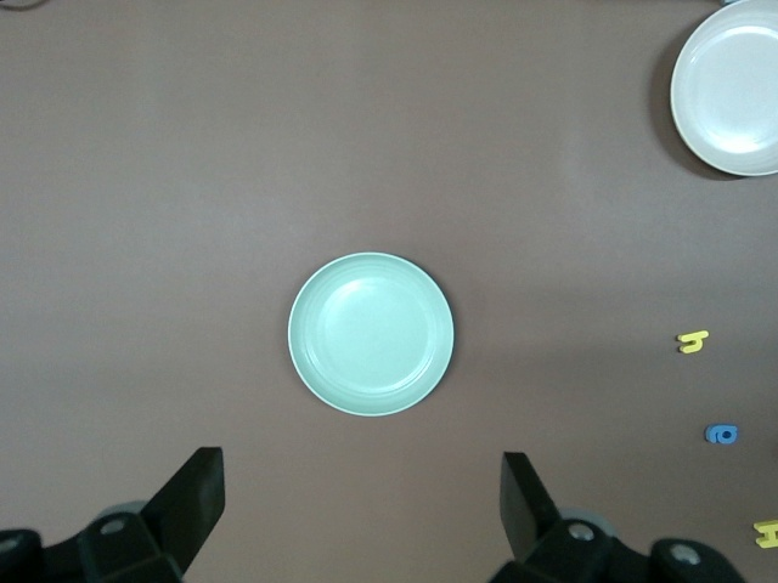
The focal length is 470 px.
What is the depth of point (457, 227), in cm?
58.1
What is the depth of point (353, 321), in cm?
58.8
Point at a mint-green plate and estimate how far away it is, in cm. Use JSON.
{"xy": [371, 322], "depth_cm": 58.8}
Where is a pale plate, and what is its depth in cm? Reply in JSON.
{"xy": [725, 75], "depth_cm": 55.2}
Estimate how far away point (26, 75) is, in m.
0.579
